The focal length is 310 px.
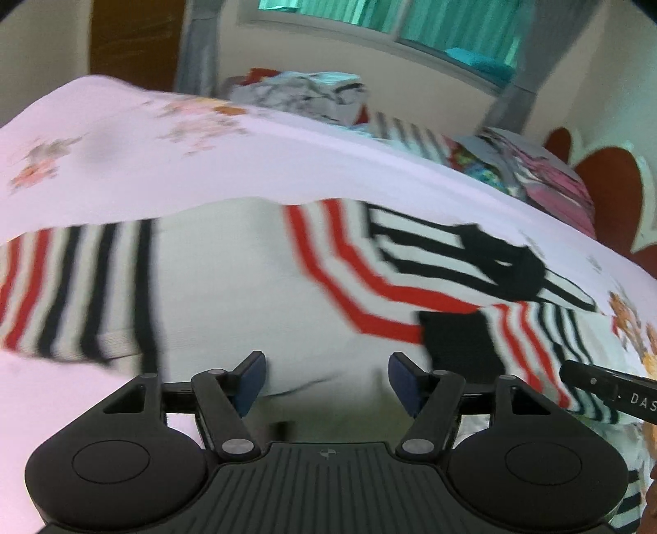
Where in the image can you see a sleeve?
(61, 287)

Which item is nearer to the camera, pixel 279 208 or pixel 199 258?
pixel 199 258

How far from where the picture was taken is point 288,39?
1275 millimetres

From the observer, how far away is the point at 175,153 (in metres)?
0.315

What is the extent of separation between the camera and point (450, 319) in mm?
243

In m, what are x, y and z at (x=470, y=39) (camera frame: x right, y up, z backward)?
(0.861, 1.489, -1.255)

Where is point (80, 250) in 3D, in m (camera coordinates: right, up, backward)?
(-0.208, 0.029, -0.194)

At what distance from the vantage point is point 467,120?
1508 millimetres

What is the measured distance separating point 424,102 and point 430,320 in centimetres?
170.4

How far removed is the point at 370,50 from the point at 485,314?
1683 mm

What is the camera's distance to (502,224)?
0.403 meters

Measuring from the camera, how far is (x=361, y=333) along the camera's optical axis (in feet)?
0.721

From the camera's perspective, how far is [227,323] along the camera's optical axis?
0.201 m

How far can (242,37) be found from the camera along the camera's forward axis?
1.250 m

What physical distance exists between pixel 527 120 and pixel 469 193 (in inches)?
64.12

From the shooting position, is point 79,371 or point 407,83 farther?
point 407,83

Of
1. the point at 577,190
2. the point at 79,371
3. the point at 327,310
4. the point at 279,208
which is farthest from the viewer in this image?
the point at 577,190

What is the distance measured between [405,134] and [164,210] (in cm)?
142.7

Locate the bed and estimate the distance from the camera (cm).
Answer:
(122,156), 28.8 cm
